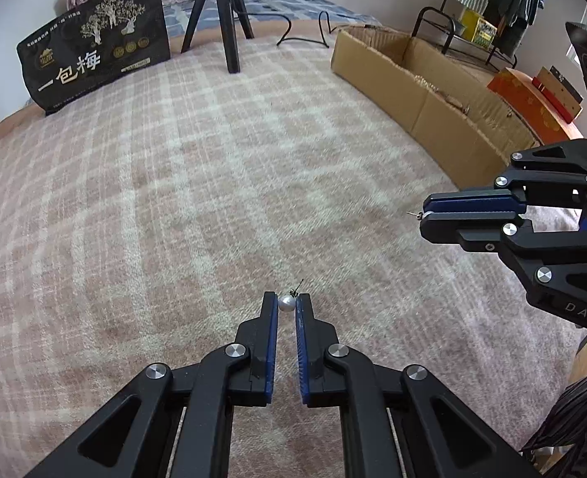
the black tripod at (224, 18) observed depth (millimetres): 226
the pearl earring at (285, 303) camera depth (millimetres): 146
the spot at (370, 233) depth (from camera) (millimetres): 178
